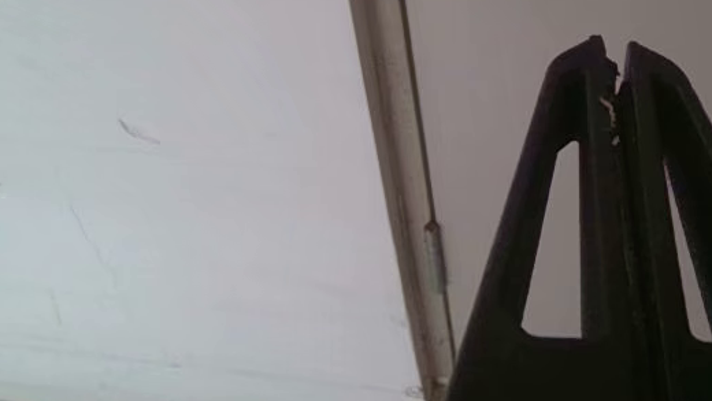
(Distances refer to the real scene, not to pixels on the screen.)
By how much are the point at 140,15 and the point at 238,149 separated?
152 millimetres

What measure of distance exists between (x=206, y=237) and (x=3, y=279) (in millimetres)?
291

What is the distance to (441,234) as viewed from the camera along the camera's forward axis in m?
0.905

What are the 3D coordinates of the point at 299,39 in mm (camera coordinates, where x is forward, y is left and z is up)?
(726, 43, 130)

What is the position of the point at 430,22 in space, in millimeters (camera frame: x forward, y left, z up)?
(719, -61, 145)

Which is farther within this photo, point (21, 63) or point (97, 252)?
point (97, 252)

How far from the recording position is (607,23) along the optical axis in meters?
0.669

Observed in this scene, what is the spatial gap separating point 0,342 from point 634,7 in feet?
2.985

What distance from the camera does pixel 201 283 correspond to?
39.84 inches

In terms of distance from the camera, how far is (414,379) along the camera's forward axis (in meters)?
1.057

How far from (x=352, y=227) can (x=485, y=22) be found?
266mm

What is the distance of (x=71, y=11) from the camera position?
2.516 ft

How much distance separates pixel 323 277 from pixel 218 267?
0.113 meters

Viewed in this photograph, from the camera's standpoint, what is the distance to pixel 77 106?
2.793 feet

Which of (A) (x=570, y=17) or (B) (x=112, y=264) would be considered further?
(B) (x=112, y=264)

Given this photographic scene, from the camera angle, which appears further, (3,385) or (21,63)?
(3,385)

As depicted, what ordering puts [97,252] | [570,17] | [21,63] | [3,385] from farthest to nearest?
[3,385] > [97,252] > [21,63] > [570,17]

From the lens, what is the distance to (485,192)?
0.840 metres

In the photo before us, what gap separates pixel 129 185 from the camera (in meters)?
0.917

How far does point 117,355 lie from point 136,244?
0.237 m

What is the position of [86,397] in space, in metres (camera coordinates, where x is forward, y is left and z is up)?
(1.278, 0.338, -0.251)

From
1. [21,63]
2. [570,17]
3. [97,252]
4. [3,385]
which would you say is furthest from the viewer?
[3,385]

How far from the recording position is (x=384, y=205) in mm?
847
